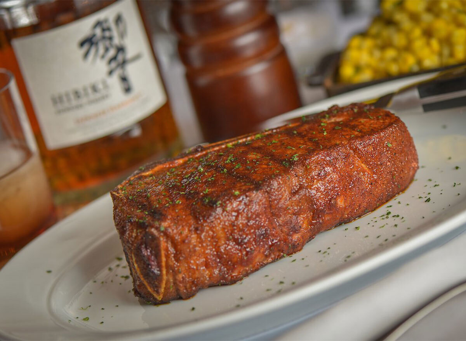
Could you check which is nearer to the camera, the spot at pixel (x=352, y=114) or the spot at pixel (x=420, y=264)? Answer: the spot at pixel (x=420, y=264)
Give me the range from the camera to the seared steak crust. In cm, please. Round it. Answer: 47 centimeters
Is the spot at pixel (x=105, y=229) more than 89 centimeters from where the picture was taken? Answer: no
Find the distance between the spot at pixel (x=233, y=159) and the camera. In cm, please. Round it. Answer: 50 centimeters
